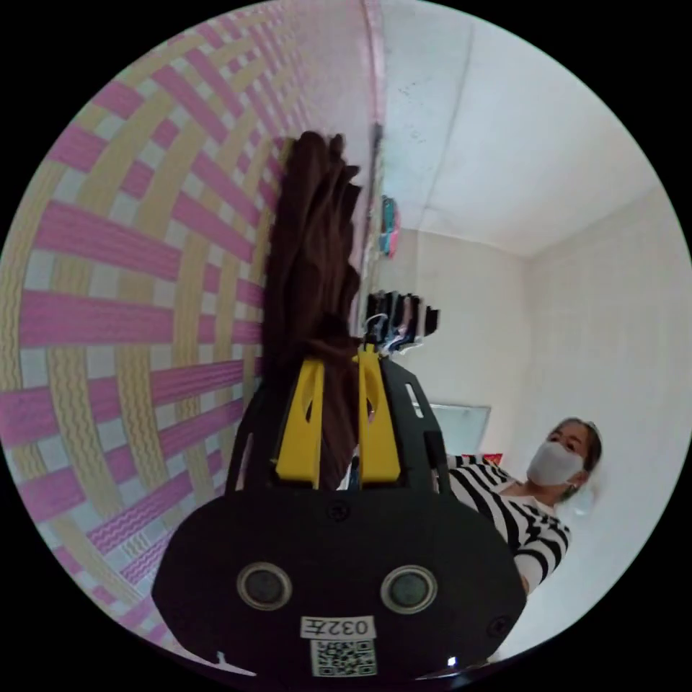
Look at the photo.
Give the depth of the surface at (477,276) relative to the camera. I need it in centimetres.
225.1

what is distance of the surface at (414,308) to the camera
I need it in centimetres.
115.3

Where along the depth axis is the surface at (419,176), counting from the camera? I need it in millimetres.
1363

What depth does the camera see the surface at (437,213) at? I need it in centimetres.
185.4

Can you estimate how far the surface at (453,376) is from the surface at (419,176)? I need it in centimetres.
233.0

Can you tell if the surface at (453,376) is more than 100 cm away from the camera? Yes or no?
yes

